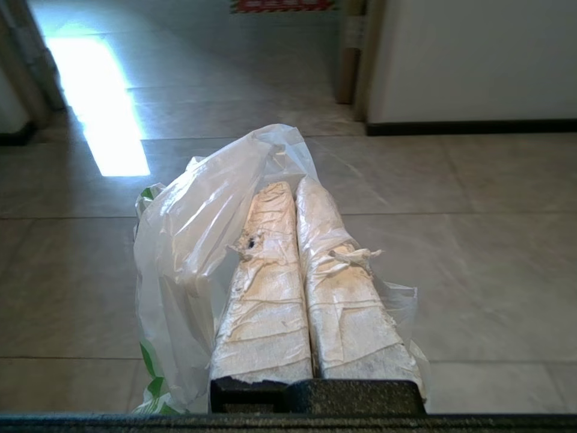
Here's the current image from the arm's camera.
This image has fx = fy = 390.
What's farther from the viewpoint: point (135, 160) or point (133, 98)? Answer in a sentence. Given point (135, 160) and point (133, 98), the farther one from the lens is point (133, 98).
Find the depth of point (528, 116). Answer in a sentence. The camera is separated from point (528, 116) by 1.33 m.
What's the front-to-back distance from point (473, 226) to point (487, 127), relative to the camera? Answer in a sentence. The range offset of point (487, 127) beyond point (473, 226) is 0.28 m.
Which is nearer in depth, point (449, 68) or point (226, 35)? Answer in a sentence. When point (449, 68) and point (226, 35) are compared by distance to the camera, the closer is point (449, 68).
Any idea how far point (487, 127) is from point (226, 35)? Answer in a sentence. distance from point (487, 127) to point (226, 35) is roughly 1.34 m
